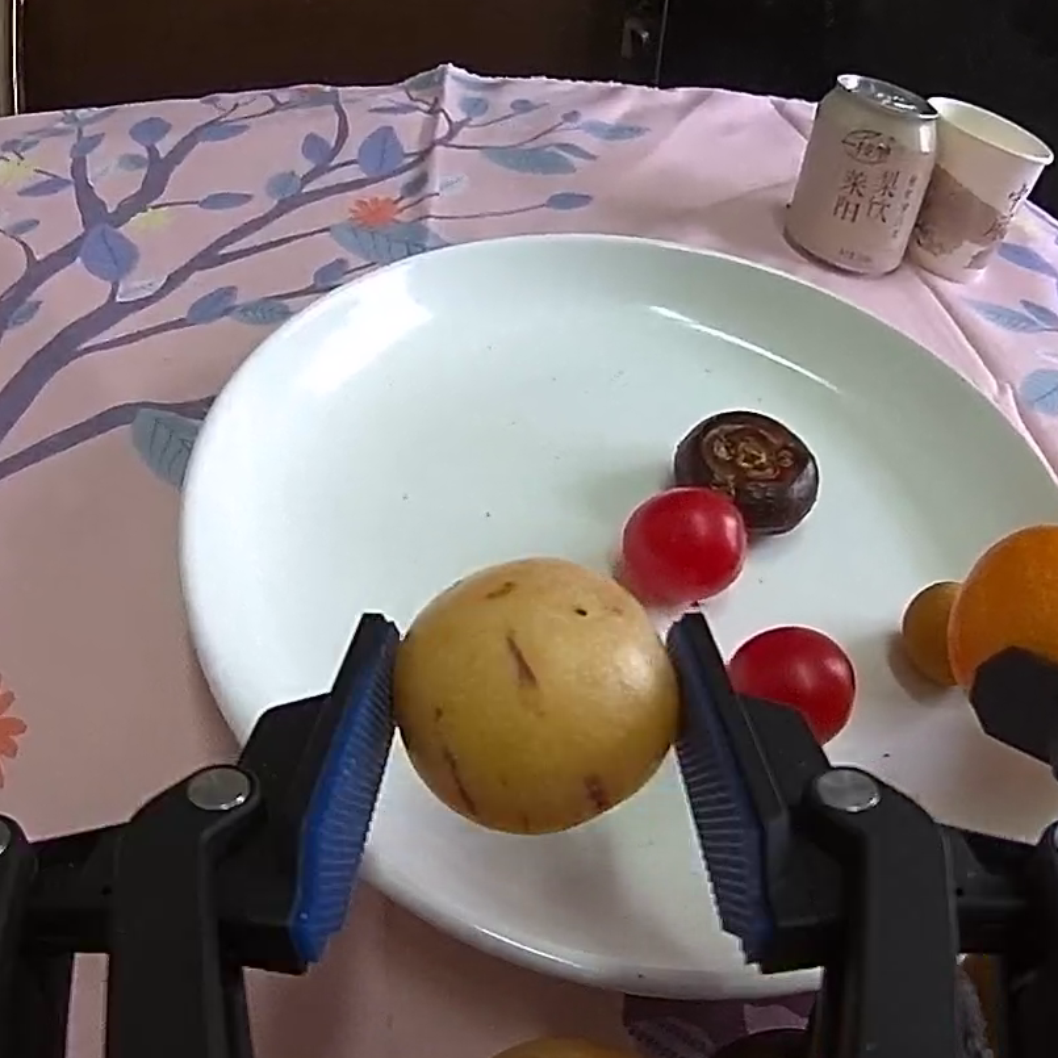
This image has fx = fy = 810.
### If the photo is rotated 90 degrees clockwise, which ends up farther right: the dark brown fruit at (741, 454) or the tan round fruit at (538, 697)?
the dark brown fruit

### If someone accidentally deleted half the image and the paper cup vanished, which half went, left or right?
right

### With zero at the image's left edge, would a horizontal ruler reading at the paper cup exceed one at the tan round fruit at (538, 697)?
yes

### If my eyes are on the dark brown fruit at (741, 454) and I'm where the camera is, should I glance left or right to spot the tan round fruit at (538, 697)?
left

